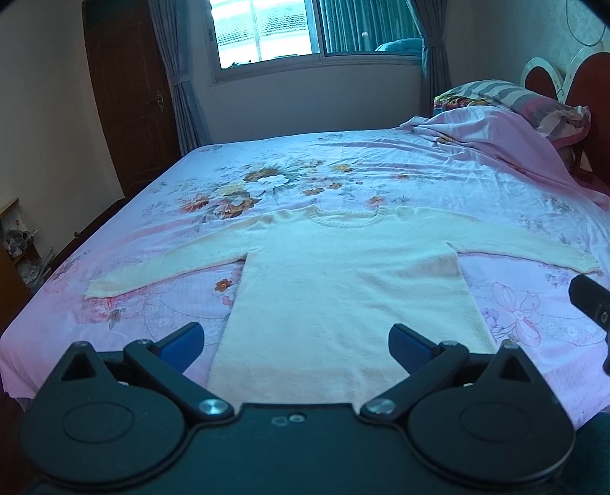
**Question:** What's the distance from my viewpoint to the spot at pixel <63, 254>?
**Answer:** ~1.79 m

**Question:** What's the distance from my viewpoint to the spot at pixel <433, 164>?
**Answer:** ~0.83 m

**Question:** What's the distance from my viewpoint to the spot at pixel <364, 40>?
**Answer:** ~1.72 m

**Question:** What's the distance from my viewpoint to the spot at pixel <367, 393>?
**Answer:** ~0.29 m

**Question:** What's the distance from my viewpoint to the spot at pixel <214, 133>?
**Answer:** ~2.08 m

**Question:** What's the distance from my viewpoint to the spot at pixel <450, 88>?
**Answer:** ~1.58 m

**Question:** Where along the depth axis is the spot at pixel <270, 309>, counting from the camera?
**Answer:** ~0.41 m

